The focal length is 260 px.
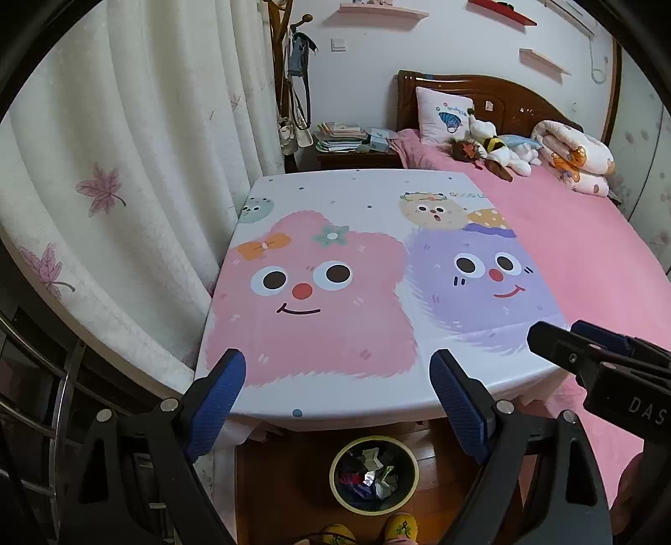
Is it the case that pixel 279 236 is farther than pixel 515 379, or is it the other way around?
pixel 279 236

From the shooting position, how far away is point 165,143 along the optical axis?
0.32m

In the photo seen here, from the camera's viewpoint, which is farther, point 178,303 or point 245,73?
point 245,73

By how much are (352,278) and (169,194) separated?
1.140 ft

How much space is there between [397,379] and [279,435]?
2.351ft

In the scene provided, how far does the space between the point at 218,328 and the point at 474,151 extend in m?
1.36

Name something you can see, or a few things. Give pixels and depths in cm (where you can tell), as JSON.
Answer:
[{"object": "table", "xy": [357, 386], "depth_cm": 32.1}, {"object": "pink bed", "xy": [587, 260]}, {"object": "round yellow-rimmed trash bin", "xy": [374, 475], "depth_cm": 62.6}]

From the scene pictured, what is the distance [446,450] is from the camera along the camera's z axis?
0.74 meters

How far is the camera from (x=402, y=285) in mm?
425

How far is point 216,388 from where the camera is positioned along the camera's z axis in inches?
3.32

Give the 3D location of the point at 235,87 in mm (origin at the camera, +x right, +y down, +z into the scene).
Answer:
(-268, -532, 512)

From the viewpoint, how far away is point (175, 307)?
0.37m

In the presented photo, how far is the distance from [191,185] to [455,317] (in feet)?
1.82

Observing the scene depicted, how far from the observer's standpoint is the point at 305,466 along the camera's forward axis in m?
0.75

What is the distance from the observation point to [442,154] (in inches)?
44.36

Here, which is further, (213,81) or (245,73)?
(245,73)

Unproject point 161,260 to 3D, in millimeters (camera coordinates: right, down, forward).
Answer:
(-246, -32, 307)

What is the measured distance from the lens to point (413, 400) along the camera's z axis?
0.993 ft
